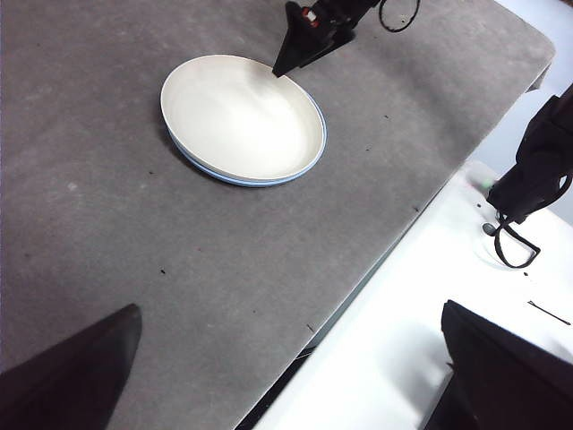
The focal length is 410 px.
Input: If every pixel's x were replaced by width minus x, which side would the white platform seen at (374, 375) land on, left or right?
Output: left
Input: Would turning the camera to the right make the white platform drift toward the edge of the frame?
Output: no
